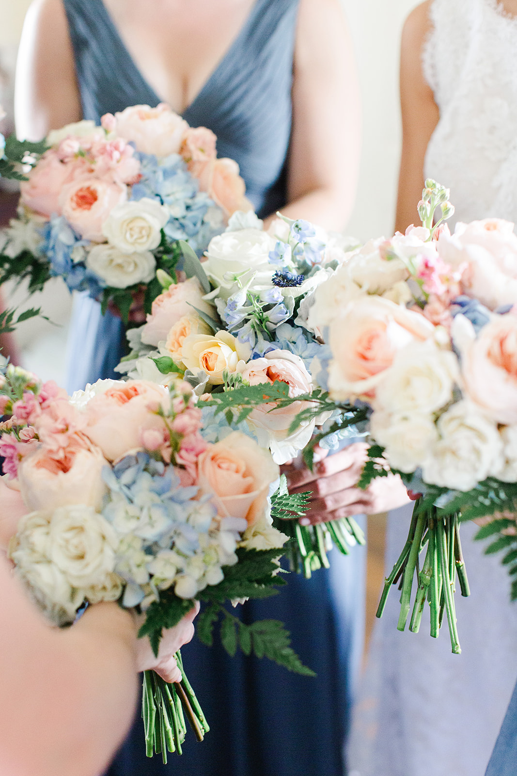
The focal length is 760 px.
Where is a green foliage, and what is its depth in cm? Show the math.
Pixel: (251, 638)
Edge pixels: (198, 617), (315, 674)
Span in the image = √((315 - 198)² + (674 - 617)²) = 130 px
True span ≈ 9.3 cm
Distance = focal length × true span / span in the image = 760 × 9.3 / 130 = 54.4 cm
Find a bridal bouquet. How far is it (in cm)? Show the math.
Pixel: (253, 349)
Edge pixels: (222, 234), (315, 566)
Span in the image = √((315 - 222)² + (566 - 234)²) = 345 px
True span ≈ 36.0 cm
Distance = focal length × true span / span in the image = 760 × 36.0 / 345 = 79.3 cm
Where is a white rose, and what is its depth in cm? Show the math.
Pixel: (463, 449)
Edge pixels: (446, 487), (479, 411)
Span in the image = √((479 - 446)² + (487 - 411)²) = 83 px
True span ≈ 5.7 cm
Distance = focal length × true span / span in the image = 760 × 5.7 / 83 = 52.2 cm
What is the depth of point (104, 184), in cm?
97.4
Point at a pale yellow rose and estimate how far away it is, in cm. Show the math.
Pixel: (237, 476)
Edge pixels: (223, 440), (255, 522)
Span in the image = √((255 - 223)² + (522 - 440)²) = 88 px
True span ≈ 7.0 cm
Distance = focal length × true span / span in the image = 760 × 7.0 / 88 = 60.5 cm
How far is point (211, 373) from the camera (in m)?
0.758
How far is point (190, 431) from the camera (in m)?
0.600
